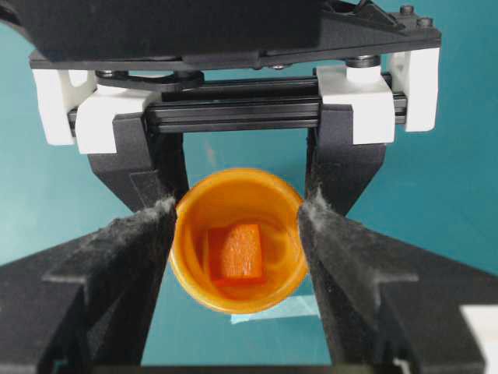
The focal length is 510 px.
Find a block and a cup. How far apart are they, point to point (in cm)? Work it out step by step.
Block: at (240, 251), depth ≈ 16.9 cm
Cup: at (195, 234), depth ≈ 16.8 cm
Offset across the image ≈ 1.6 cm
Depth offset = 16.9 - 16.8 = 0.1 cm
Total distance = √(offset across the image² + depth offset²) = √(1.6² + 0.1²) = 1.6 cm
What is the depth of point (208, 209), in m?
0.169
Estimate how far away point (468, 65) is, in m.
0.308
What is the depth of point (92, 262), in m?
0.098
